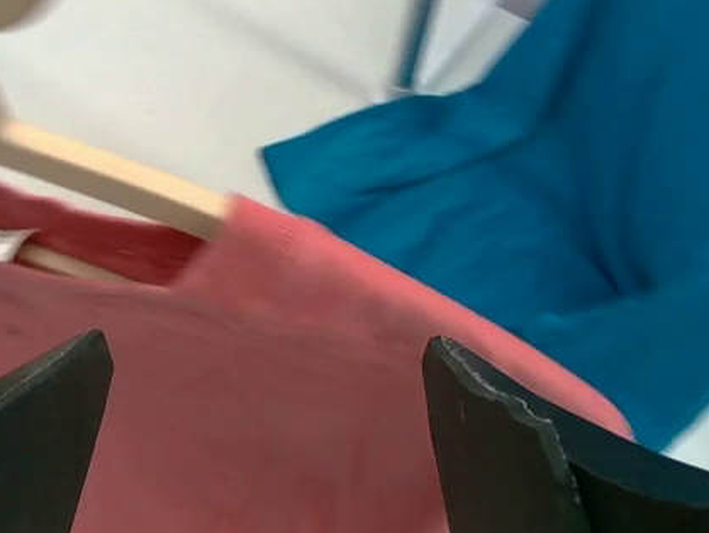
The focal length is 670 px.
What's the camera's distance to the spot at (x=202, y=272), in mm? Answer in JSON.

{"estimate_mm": 172}

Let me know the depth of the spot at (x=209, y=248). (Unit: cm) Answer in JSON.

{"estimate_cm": 17.0}

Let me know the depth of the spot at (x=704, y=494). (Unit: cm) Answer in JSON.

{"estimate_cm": 6.7}

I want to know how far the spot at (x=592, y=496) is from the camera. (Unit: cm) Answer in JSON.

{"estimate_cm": 7.1}

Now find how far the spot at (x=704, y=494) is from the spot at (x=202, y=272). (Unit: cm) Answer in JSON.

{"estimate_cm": 13.0}

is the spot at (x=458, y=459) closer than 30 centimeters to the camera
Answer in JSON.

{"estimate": true}

